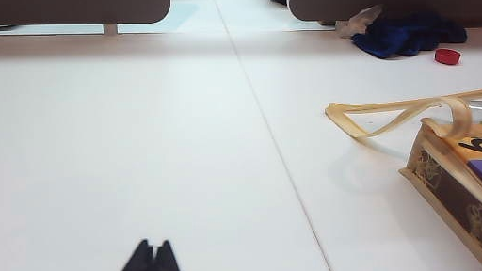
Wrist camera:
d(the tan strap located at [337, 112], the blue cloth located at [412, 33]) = 264 mm
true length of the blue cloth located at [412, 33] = 194 mm
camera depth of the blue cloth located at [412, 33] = 662 mm
